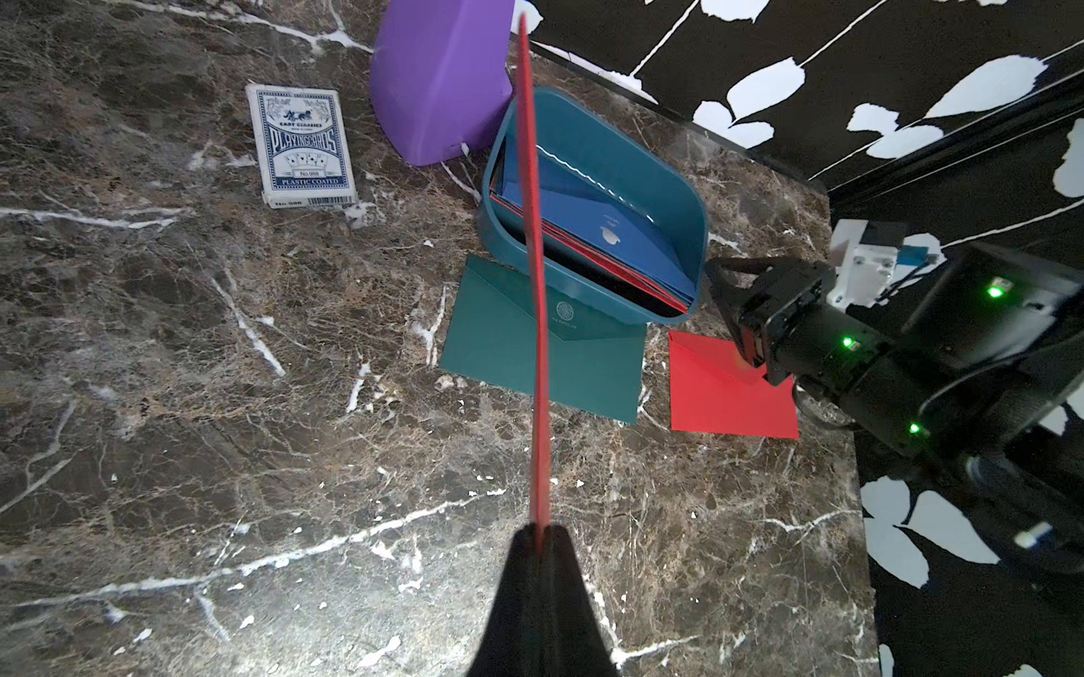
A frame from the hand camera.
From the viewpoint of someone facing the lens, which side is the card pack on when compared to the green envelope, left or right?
Right.

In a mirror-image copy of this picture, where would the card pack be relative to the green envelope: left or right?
Right.

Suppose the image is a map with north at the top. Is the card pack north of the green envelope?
Yes.

